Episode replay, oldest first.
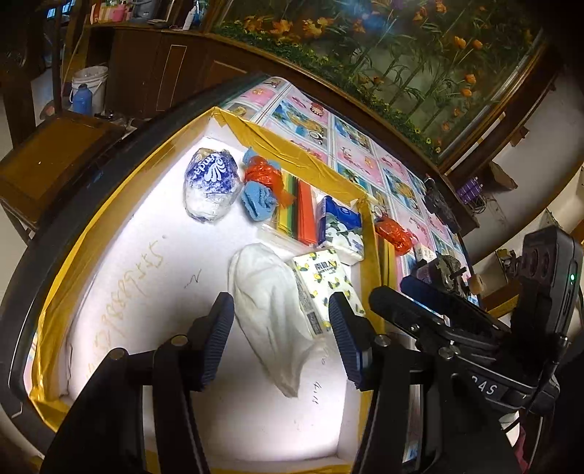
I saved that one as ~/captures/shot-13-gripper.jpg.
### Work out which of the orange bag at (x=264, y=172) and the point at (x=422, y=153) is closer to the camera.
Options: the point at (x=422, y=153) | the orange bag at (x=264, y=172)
the orange bag at (x=264, y=172)

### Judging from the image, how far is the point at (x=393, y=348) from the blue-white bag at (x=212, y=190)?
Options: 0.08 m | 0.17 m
0.17 m

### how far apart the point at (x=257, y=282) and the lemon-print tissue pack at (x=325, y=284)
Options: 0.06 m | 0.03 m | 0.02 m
0.06 m

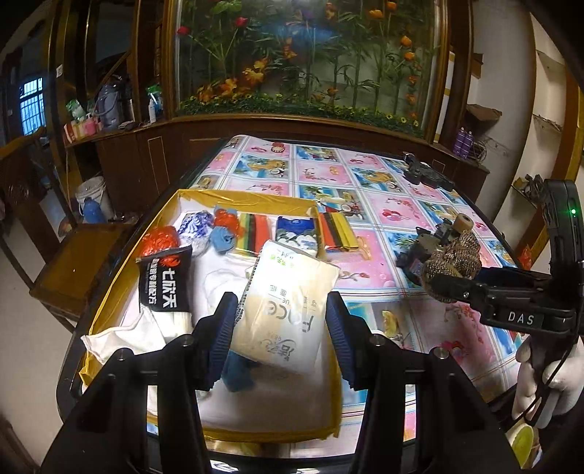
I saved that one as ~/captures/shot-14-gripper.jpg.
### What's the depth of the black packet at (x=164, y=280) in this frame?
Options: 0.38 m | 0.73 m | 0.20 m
0.20 m

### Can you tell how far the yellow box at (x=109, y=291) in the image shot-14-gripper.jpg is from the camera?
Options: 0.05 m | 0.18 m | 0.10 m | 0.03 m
0.18 m

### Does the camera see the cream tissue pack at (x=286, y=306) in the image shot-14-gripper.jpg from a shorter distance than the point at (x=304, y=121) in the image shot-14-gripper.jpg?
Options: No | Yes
Yes

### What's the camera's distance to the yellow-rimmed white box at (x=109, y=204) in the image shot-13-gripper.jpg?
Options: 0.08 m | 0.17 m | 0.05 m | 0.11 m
0.11 m

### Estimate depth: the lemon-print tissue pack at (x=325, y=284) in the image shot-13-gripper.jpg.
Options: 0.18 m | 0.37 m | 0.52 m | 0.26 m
0.18 m

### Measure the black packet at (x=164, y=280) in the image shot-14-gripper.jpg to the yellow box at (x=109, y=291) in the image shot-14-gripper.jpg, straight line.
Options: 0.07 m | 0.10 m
0.07 m

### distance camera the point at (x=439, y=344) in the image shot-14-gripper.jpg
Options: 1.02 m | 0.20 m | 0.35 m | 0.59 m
0.20 m

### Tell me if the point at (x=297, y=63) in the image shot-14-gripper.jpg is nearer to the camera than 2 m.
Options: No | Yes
Yes

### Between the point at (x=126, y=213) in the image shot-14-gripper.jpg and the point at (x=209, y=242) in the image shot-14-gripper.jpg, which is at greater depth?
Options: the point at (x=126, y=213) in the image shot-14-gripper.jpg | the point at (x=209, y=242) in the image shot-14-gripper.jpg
the point at (x=126, y=213) in the image shot-14-gripper.jpg

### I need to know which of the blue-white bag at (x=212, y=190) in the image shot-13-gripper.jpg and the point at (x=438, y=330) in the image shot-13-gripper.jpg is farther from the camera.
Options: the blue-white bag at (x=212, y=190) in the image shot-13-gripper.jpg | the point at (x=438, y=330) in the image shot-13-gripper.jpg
the blue-white bag at (x=212, y=190) in the image shot-13-gripper.jpg

